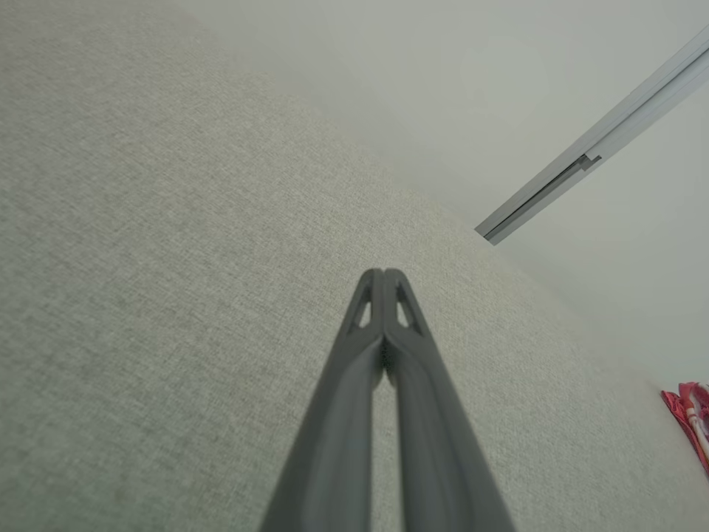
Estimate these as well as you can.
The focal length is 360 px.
Point (29, 21) and point (570, 151) differ in depth, and the closer of them is point (29, 21).
The z-distance from the camera to point (28, 456) is 118 mm.
Comparing point (18, 456) with point (212, 123), the object at greater depth is point (212, 123).
The Euclidean distance from point (570, 151) to point (28, 456) measures 745 mm.
